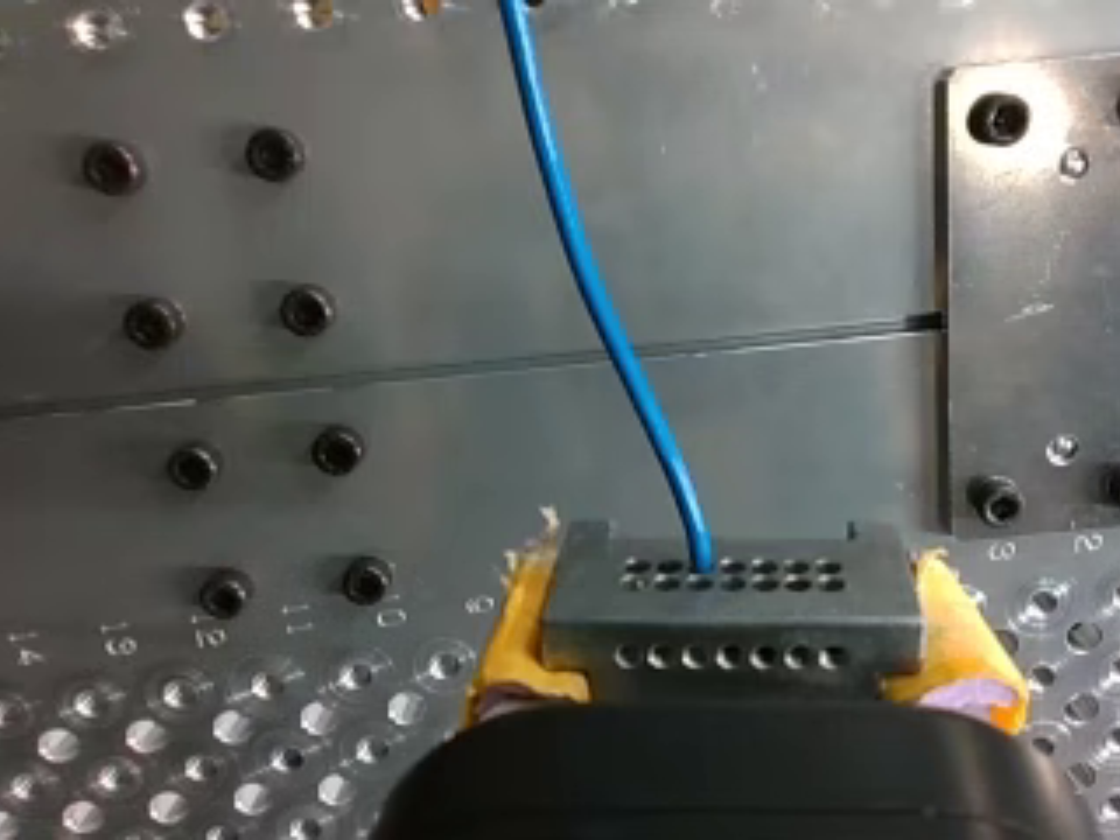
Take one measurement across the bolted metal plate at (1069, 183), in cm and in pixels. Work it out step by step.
True size ~ 9.8 cm
Edges: (1069, 62), (1074, 527)
Size in pixels = sqrt((1074 - 1069)**2 + (527 - 62)**2) = 465 px
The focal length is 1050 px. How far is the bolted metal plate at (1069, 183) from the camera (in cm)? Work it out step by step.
Depth = focal length * true size / size in pixels = 1050 * 9.8 / 465 = 22.1 cm
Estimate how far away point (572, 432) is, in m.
0.23
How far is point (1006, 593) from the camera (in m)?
0.25
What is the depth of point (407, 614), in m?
0.24
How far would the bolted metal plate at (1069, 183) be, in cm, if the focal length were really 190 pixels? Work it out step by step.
Depth = focal length * true size / size in pixels = 190 * 9.8 / 465 = 4.0 cm
